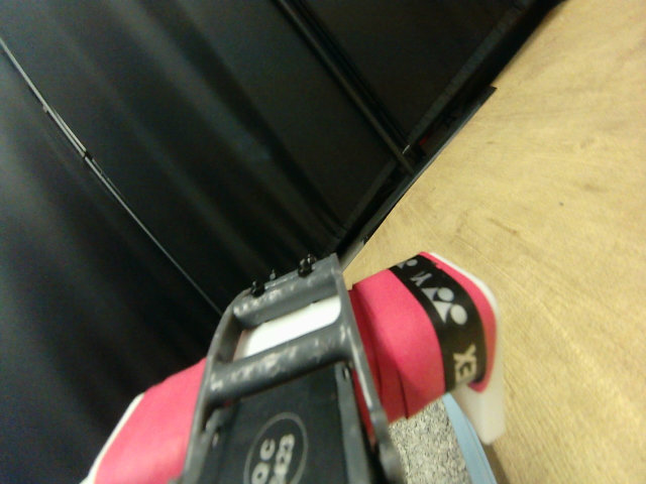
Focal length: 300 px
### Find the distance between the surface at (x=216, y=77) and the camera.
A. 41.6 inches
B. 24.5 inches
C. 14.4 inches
B

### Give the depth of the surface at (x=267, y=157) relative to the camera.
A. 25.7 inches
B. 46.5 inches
A

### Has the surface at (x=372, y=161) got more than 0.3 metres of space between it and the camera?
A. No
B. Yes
B

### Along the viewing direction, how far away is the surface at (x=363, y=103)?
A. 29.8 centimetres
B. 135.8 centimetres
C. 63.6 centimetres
C

